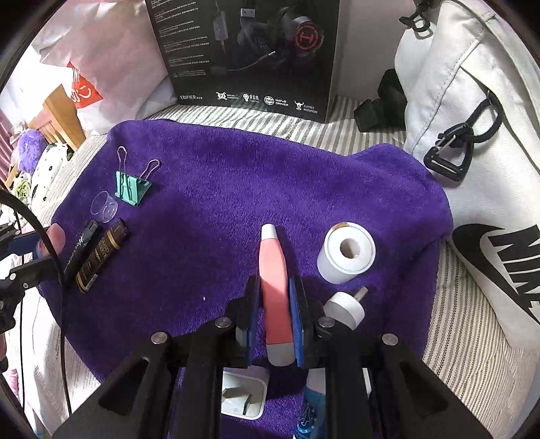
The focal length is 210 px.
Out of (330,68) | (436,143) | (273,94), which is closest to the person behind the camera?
(436,143)

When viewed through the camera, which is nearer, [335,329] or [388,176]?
[335,329]

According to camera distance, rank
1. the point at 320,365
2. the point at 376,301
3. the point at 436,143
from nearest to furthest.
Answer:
the point at 320,365
the point at 436,143
the point at 376,301

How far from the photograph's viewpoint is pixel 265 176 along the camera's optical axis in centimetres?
15.7

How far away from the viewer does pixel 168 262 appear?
0.137 metres

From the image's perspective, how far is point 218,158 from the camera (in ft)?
0.531

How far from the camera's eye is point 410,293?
0.337 feet

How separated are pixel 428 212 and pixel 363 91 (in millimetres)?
209

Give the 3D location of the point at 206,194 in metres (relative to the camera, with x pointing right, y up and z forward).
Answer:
(-0.055, 0.029, 0.161)

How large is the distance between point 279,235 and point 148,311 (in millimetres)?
112

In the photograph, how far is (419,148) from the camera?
113 mm

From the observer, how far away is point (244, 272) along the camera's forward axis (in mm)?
133

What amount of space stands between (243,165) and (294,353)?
5.42 inches

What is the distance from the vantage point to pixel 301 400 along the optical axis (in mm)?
94

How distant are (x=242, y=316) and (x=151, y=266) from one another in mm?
98

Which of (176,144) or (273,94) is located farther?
(273,94)

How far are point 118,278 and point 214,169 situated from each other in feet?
0.409

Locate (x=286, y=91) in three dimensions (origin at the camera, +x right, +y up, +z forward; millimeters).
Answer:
(12, 144, 182)

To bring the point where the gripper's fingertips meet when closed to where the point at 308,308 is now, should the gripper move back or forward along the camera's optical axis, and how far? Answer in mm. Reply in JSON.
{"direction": "back", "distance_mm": 41}

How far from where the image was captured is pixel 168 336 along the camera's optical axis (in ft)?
0.210

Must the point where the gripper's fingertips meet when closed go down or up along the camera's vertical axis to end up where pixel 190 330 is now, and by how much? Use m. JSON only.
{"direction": "down", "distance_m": 0.029}

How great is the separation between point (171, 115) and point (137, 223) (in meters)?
0.173

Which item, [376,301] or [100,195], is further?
[100,195]

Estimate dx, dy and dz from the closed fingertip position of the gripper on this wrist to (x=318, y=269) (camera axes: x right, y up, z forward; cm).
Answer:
(2.7, 1.1, 0.1)

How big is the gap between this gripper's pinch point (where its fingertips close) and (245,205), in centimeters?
6.4

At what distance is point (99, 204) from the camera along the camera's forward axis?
15.8 centimetres

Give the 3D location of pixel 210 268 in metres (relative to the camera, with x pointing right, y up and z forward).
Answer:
(-0.044, -0.026, 0.134)
